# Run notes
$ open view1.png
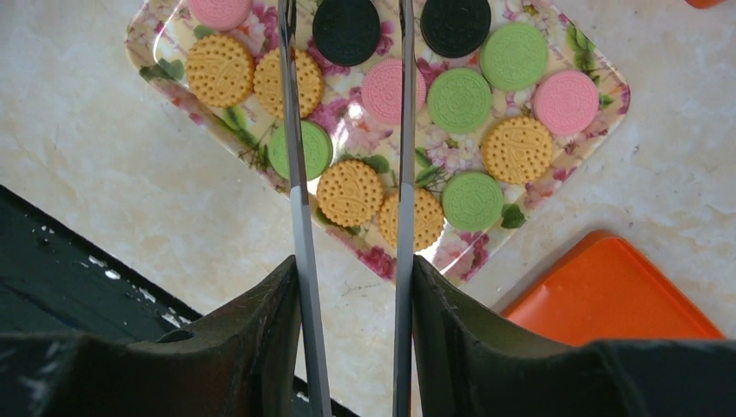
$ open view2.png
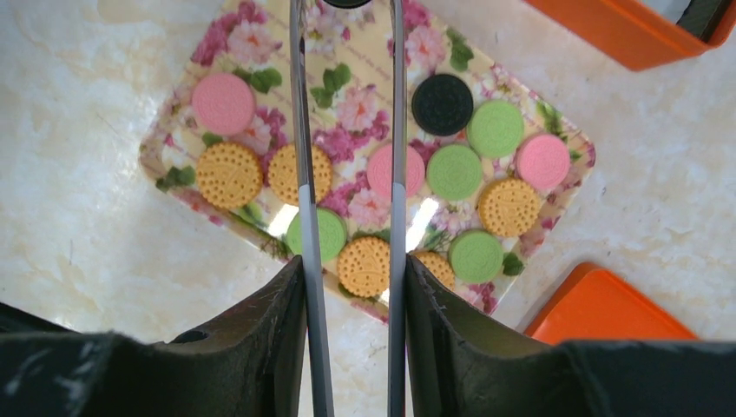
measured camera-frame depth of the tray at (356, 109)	11 inches
